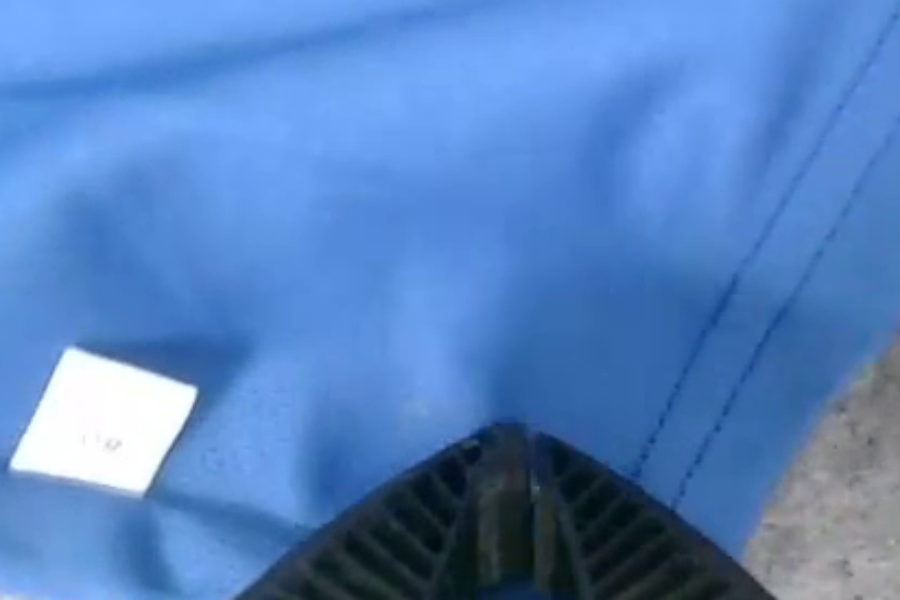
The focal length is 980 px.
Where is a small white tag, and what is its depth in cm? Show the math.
Pixel: (101, 420)
Endpoints: (38, 405), (168, 449)
Span in the image = √((168 - 38)² + (449 - 405)²) = 137 px
Actual span ≈ 1.6 cm
Depth = focal length · actual span / span in the image = 980 · 1.6 / 137 = 11.4 cm
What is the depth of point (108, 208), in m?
0.113
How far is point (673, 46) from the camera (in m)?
0.112
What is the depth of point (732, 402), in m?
0.122
